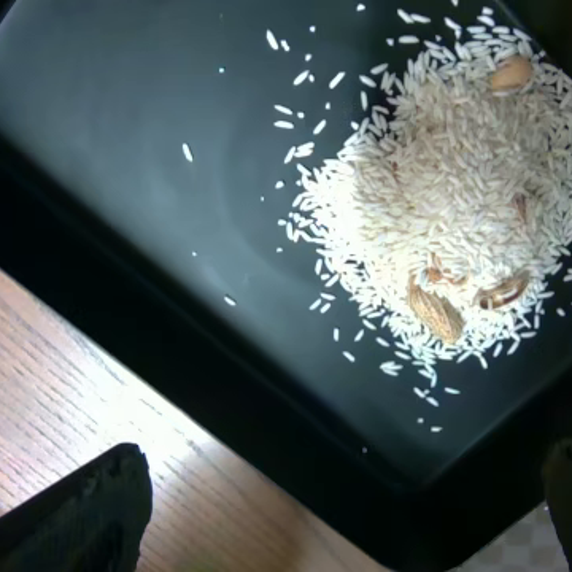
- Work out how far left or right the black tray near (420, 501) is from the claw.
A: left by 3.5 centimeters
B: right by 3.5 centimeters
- B
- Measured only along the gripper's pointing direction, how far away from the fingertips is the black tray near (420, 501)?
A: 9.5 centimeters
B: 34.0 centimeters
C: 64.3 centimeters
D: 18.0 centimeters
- A
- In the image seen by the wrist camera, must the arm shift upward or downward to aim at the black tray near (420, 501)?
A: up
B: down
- B
